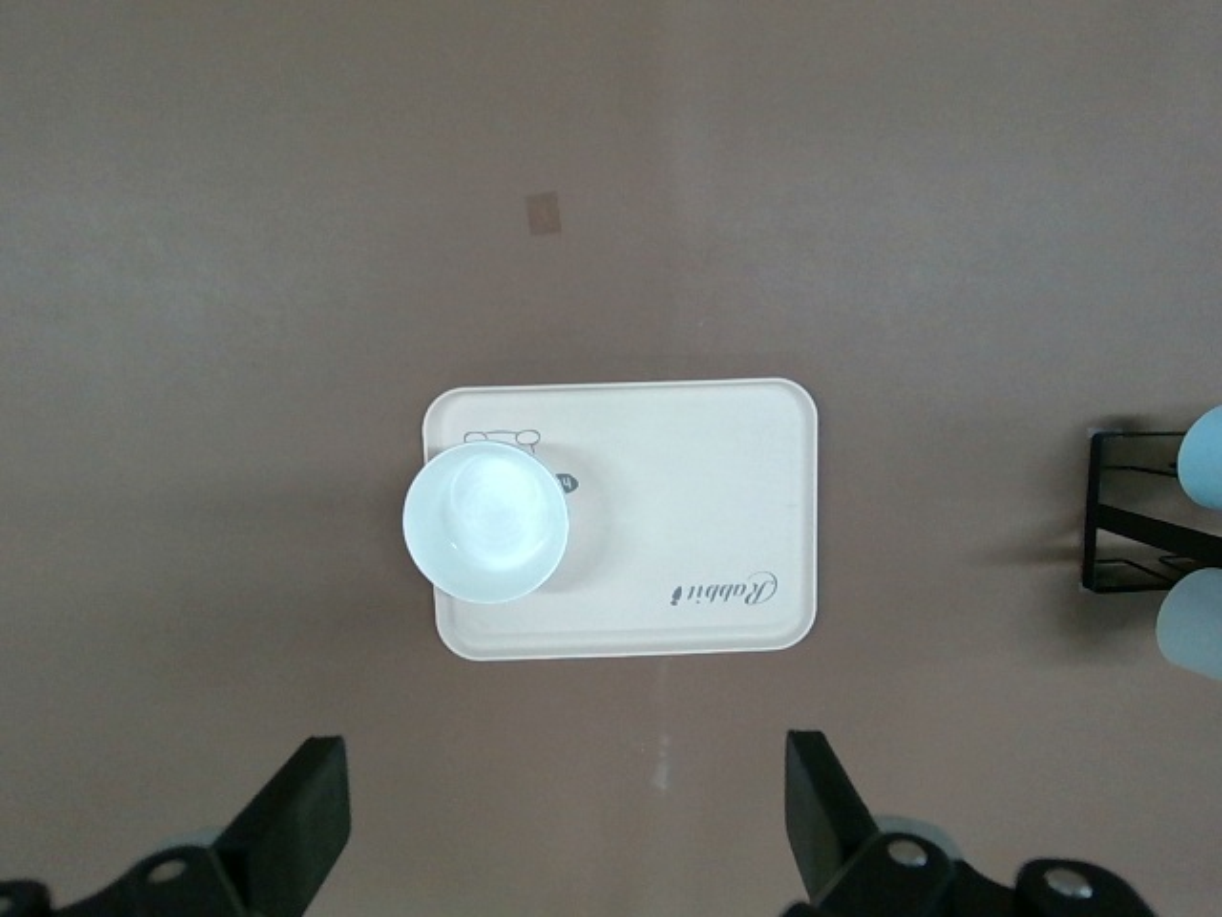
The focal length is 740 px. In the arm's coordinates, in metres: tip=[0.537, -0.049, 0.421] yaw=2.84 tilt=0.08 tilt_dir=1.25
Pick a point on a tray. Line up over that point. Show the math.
Tray: pixel (724, 497)
Where the gripper would land: (604, 458)
Gap right in the image ~ 0.095 m
Gap up in the image ~ -0.034 m
Image right, in the arm's axes = (cos(yaw), sin(yaw)) = (cos(2.84), sin(2.84)) = (-0.955, 0.297)
Image up, in the arm's axes = (-sin(yaw), cos(yaw)) = (-0.297, -0.955)
Move = gap right * image right + gap up * image up = 0.095 * (-0.955, 0.297) + (-0.034) * (-0.297, -0.955) = (-0.081, 0.061) m
Target = tip + move = (0.537, -0.049) + (-0.081, 0.061) = (0.456, 0.012) m
Distance to move = sqrt((-0.081)**2 + 0.061**2) = 0.101 m
Lined up before the move (within 0.02 m)? 0.101 >= 0.02, so no
